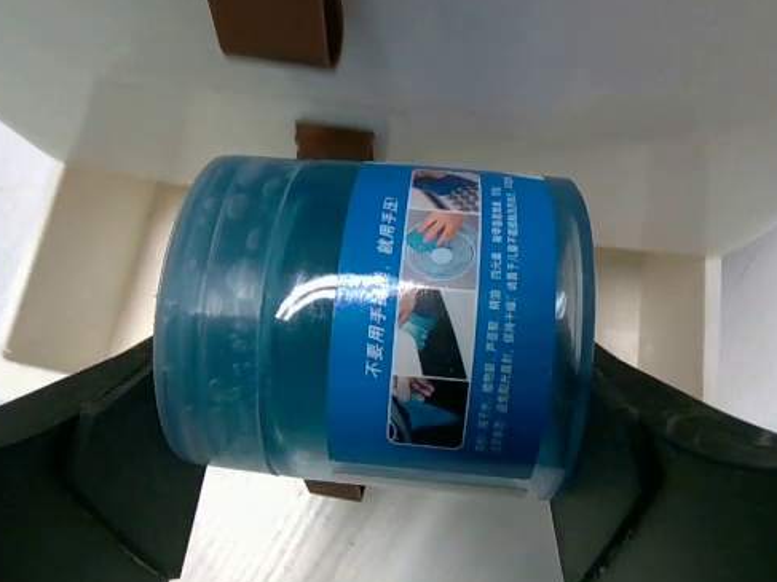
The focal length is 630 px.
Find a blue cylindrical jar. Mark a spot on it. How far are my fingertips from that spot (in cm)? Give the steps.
Where the fingertips would meet: pixel (376, 323), depth ≈ 14.9 cm
Blue cylindrical jar: pixel (370, 322), depth ≈ 8.8 cm
Ahead = object depth - fingertip depth = 8.8 - 14.9 = -6.1 cm
Right of the fingertips ≈ 0.1 cm
Down from the fingertips ≈ -0.7 cm
Total distance = √(ahead² + right² + down²) = √((-6.1)² + 0.1² + (-0.7)²) = 6.1 cm
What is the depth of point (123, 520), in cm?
9.4
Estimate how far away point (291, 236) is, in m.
0.093
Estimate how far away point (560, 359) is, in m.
0.090
